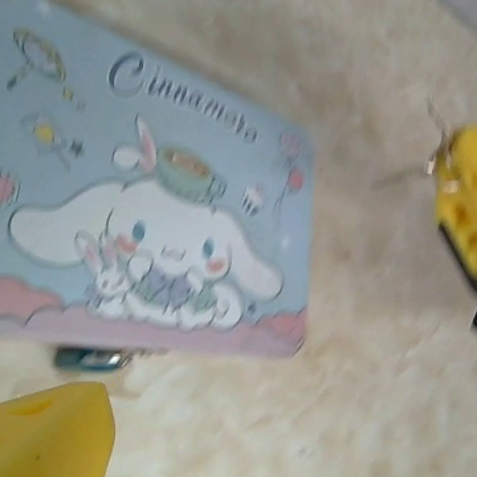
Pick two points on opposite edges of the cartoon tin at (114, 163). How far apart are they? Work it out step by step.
Real size ≈ 12.9 cm
Edges: (94, 346), (129, 41)
Apparent size = √((129 − 94)² + (346 − 41)²) = 307 px
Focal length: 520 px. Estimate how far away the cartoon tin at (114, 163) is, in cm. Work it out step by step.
Depth = focal length × real size / apparent size = 520 × 12.9 / 307 = 21.9 cm
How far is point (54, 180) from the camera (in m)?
0.193
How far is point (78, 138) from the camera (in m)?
0.203
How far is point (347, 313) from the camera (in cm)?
41.8
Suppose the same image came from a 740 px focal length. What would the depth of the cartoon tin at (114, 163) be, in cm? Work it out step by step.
Depth = focal length × real size / apparent size = 740 × 12.9 / 307 = 31.1 cm
